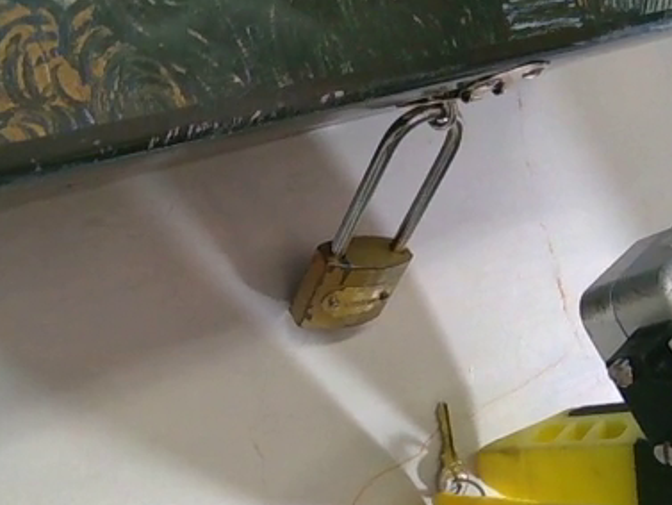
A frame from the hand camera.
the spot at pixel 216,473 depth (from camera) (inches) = 7.4
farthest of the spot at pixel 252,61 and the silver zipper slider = not in the image
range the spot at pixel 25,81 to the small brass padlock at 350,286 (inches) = 4.7
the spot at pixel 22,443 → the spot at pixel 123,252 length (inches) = 2.0
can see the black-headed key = no
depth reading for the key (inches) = 9.4
